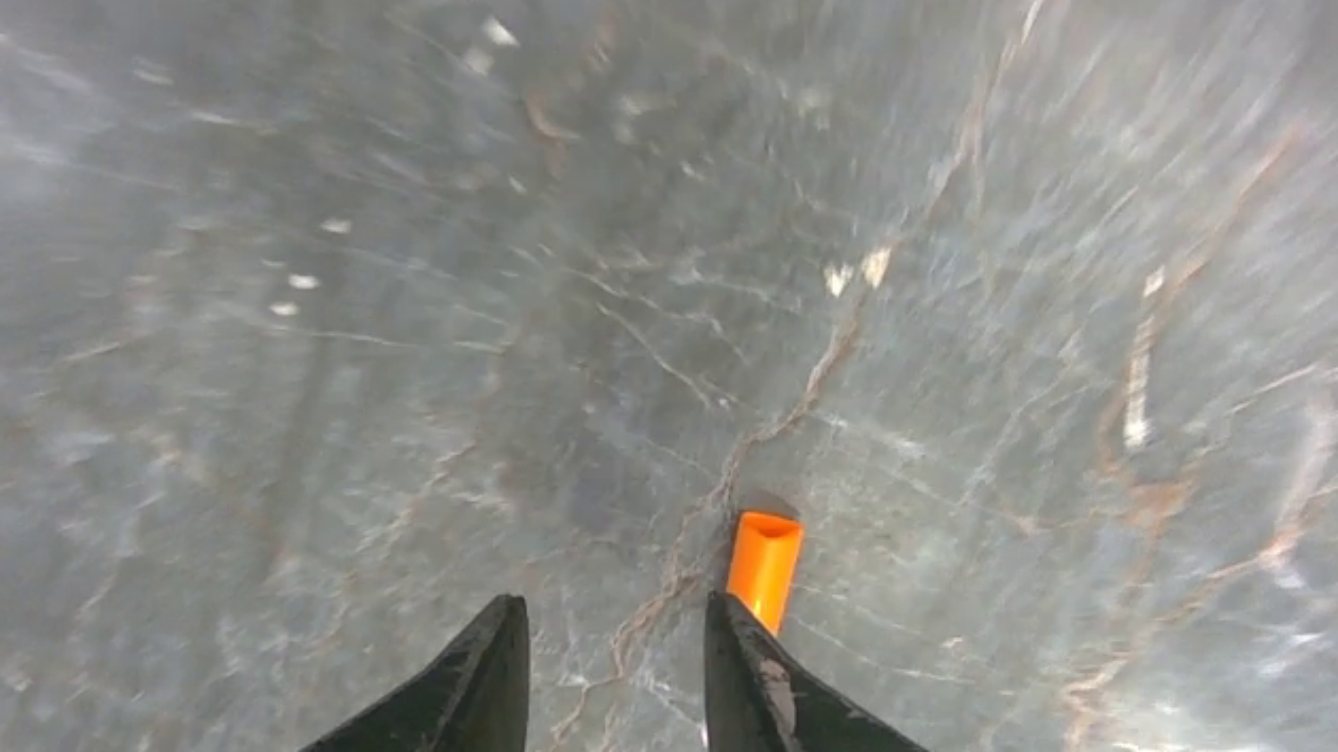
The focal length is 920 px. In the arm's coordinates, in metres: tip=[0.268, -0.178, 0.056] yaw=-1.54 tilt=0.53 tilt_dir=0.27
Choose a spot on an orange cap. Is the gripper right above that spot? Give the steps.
Orange cap: at (772, 536)
Spot straight below the gripper: (646, 506)
Gap right in the picture ≈ 0.026 m
Gap up in the picture ≈ -0.003 m
Picture right, in the arm's axes = (cos(yaw), sin(yaw)) = (cos(-1.54), sin(-1.54)) = (0.031, -1.000)
Picture up, in the arm's axes = (-sin(yaw), cos(yaw)) = (1.000, 0.031)
Move = gap right × picture right + gap up × picture up = 0.026 × (0.031, -1.000) + (-0.003) × (1.000, 0.031) = (-0.002, -0.026) m
New position = tip + move = (0.268, -0.178) + (-0.002, -0.026) = (0.266, -0.204) m
Length of the move = √((-0.002)² + (-0.026)²) = 0.026 m
Lined up (within 0.02 m)? 0.026 ≥ 0.02, so no
